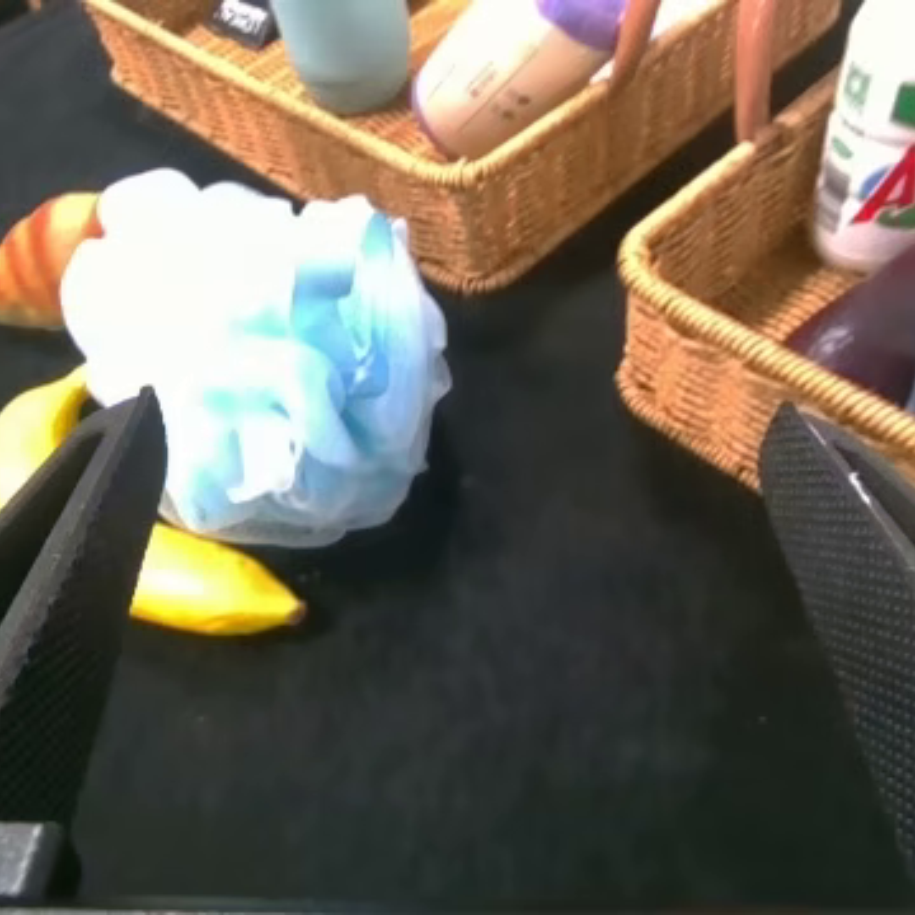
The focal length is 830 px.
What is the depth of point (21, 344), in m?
0.437
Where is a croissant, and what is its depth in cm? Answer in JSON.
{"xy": [13, 288], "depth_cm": 42.4}
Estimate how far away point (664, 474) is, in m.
0.317
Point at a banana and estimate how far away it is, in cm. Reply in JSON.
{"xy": [207, 593], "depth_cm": 29.6}
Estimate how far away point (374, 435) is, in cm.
28.1
